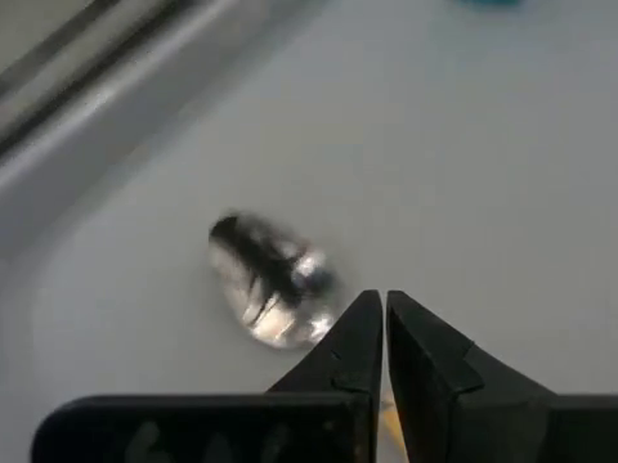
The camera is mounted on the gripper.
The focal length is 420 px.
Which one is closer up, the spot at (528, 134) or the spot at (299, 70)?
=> spot at (528, 134)
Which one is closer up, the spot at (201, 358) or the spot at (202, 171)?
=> spot at (201, 358)
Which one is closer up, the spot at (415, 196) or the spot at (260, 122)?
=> spot at (415, 196)
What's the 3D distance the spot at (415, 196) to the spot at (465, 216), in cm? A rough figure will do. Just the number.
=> 3
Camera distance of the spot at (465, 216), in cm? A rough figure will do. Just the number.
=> 20
